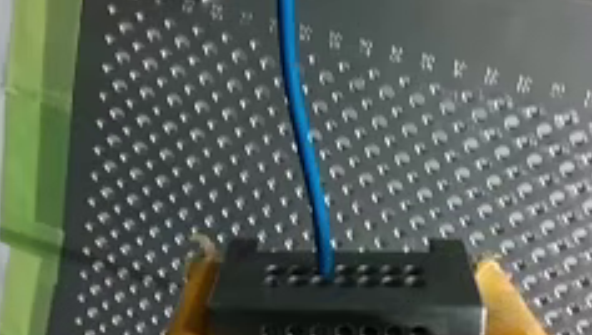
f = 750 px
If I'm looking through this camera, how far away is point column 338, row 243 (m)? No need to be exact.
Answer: 0.51 m
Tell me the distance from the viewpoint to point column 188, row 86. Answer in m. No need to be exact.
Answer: 0.51 m
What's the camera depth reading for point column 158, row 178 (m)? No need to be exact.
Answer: 0.53 m
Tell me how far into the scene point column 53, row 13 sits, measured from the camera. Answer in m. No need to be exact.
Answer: 0.52 m
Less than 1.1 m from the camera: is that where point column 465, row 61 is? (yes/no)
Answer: yes
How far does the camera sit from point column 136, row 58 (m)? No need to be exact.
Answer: 0.51 m
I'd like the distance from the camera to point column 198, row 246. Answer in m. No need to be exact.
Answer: 0.54 m
